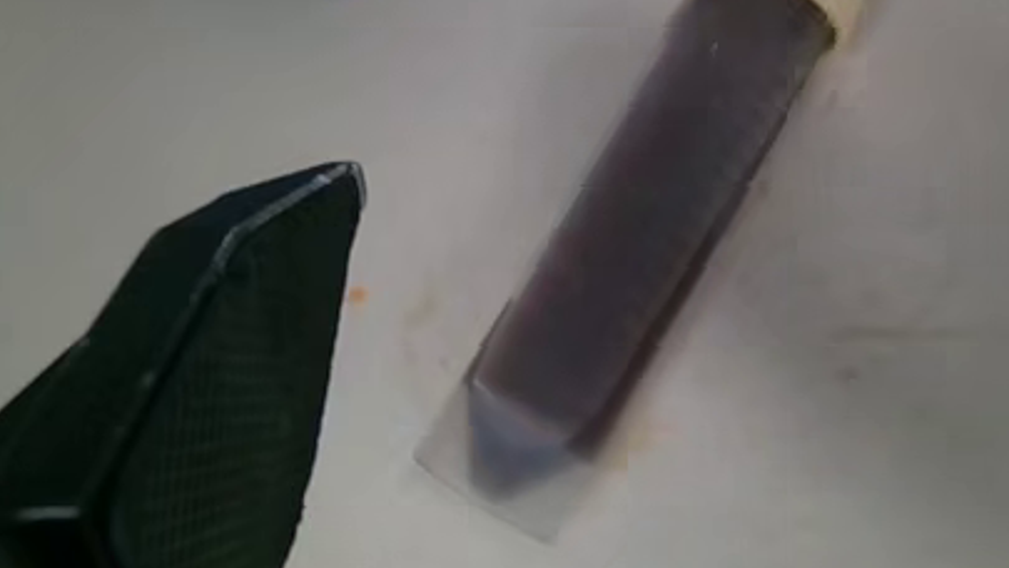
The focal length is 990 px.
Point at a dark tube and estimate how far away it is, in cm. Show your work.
Position in the image: (639, 200)
Edge pixels: (583, 180), (713, 253)
Span in the image = √((713 − 583)² + (253 − 180)²) = 149 px
True span ≈ 2.9 cm
Depth = focal length × true span / span in the image = 990 × 2.9 / 149 = 19.3 cm
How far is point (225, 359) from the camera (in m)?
0.069
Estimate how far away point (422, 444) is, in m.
0.186
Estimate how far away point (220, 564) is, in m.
0.067
